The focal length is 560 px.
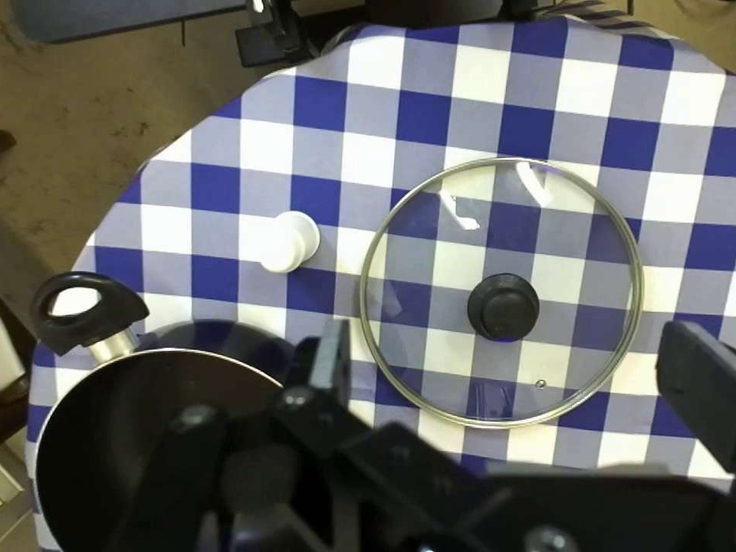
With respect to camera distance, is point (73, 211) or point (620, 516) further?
point (73, 211)

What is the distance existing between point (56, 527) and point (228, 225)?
0.957 feet

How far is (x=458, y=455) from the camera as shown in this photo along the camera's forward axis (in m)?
0.545

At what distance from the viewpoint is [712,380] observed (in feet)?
0.428

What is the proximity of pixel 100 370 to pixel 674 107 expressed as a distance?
0.512 metres

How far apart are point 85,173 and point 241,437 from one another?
141.4 cm

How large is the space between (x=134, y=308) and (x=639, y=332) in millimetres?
429

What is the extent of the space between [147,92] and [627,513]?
4.523 feet

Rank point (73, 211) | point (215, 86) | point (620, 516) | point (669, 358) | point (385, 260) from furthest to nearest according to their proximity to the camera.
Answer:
1. point (73, 211)
2. point (215, 86)
3. point (385, 260)
4. point (669, 358)
5. point (620, 516)

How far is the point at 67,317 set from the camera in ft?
1.403

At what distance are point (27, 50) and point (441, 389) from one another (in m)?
1.275

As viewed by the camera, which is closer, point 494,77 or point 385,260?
point 494,77

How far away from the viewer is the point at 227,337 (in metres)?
0.474

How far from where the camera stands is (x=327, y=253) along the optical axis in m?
0.508

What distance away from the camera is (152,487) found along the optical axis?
0.292 ft

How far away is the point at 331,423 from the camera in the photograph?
10.6 centimetres

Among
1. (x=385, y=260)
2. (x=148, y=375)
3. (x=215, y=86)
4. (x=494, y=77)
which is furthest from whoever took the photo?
(x=215, y=86)

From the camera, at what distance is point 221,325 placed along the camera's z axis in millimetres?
503

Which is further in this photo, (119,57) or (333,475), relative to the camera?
(119,57)

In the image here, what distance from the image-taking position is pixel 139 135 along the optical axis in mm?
1306

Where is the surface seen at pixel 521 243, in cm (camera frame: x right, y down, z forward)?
(13.5, -2.9, 48.7)

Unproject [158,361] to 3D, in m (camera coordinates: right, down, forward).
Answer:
(-0.195, 0.080, 0.536)

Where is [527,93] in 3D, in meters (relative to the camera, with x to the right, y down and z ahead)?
(0.132, -0.150, 0.459)
